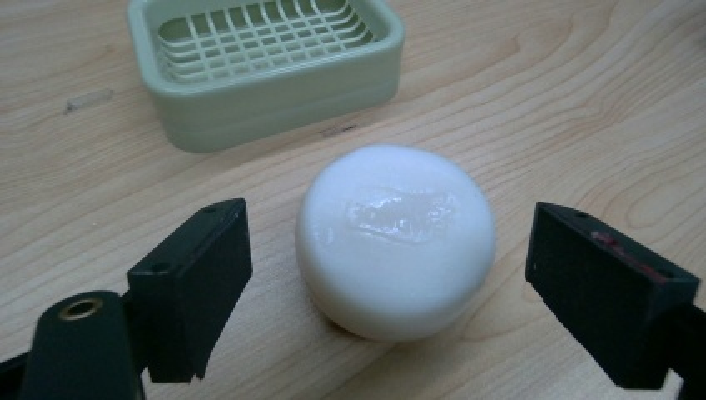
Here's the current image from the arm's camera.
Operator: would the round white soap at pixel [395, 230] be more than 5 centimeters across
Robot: yep
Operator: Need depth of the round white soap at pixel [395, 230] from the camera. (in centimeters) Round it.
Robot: 11 centimeters
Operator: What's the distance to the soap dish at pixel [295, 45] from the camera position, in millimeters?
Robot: 190 millimeters
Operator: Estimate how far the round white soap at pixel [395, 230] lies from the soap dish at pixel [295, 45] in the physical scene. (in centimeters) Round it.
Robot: 13 centimeters
